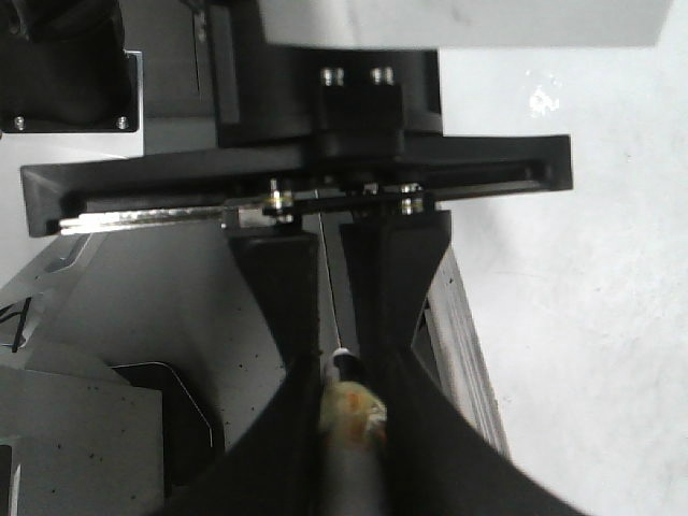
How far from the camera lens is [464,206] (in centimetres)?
30.5

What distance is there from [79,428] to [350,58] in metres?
0.65

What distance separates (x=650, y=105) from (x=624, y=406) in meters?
0.14

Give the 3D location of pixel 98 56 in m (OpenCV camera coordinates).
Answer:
(-0.170, -0.129, 0.360)

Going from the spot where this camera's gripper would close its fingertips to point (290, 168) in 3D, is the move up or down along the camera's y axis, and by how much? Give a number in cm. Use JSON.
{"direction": "up", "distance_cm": 5.1}

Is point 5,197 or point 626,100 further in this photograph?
point 5,197

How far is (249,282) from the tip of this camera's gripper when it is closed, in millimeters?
41

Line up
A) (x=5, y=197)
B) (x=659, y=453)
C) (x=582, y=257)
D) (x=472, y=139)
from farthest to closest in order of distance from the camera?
(x=5, y=197), (x=582, y=257), (x=659, y=453), (x=472, y=139)

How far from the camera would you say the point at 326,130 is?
11.8 cm

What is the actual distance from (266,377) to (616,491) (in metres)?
1.02

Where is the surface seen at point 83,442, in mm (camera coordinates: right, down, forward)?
(-312, 230, 625)

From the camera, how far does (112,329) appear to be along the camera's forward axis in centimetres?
118.5

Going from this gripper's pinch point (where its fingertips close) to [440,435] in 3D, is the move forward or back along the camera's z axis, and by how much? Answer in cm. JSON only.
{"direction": "back", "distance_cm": 3.8}

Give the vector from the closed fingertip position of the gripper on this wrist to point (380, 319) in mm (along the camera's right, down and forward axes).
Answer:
(8, -11, 33)

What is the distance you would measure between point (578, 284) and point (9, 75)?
0.38 meters

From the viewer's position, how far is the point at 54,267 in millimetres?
441

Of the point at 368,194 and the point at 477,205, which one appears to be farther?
the point at 477,205

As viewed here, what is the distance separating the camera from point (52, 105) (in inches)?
15.24

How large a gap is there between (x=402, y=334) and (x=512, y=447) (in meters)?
0.14

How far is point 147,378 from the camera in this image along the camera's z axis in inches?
41.04

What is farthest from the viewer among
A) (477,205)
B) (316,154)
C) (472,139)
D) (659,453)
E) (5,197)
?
(5,197)

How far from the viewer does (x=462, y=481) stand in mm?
66

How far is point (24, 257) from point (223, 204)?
12.76 inches

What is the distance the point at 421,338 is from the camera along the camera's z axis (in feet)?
0.98

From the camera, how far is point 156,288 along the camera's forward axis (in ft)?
4.08

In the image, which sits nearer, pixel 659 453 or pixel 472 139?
pixel 472 139

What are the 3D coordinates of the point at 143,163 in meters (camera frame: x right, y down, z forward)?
(-0.050, -0.020, 0.129)
